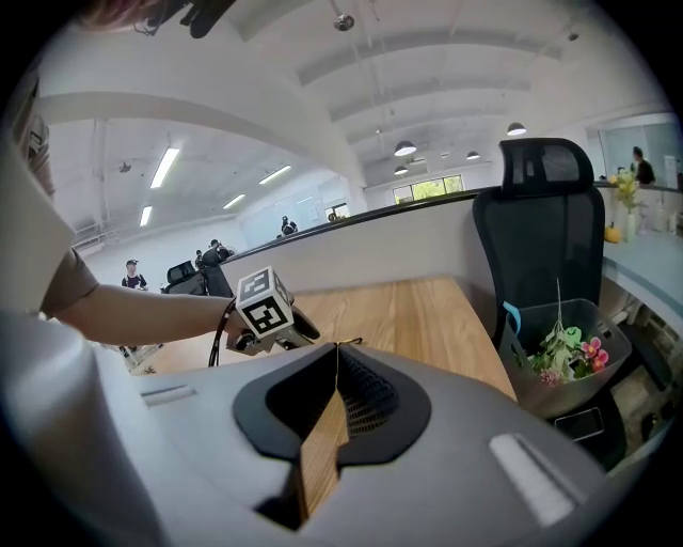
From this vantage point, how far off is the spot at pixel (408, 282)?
~55 cm
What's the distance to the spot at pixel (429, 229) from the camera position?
~49 cm
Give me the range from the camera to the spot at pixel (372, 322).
~41 cm
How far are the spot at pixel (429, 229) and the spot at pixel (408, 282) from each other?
~20 cm
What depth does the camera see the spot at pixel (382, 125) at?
~385 cm
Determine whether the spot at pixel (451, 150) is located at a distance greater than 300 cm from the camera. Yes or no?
yes
